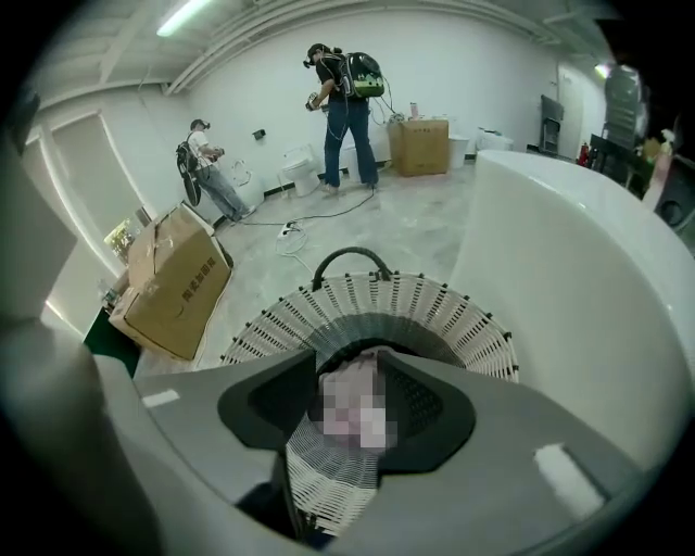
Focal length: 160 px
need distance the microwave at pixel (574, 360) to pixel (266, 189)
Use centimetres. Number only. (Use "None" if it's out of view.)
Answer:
None
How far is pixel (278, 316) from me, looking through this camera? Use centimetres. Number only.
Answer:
30.3
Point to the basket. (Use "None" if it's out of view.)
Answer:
(436, 303)
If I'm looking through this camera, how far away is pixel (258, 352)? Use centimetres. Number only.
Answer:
28.3
